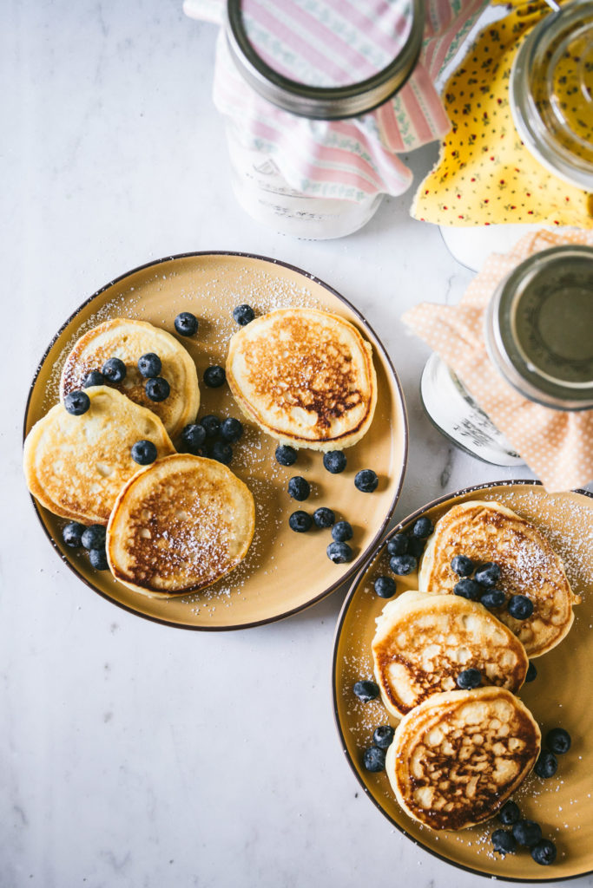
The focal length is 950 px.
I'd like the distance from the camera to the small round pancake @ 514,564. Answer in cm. 62.6 cm
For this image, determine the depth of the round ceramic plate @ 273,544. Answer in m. 0.650 m
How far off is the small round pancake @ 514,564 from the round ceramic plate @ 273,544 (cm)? 16.1 cm
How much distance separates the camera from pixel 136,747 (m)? 0.677 m
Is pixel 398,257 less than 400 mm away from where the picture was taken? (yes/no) no
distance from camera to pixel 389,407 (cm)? 65.1 cm
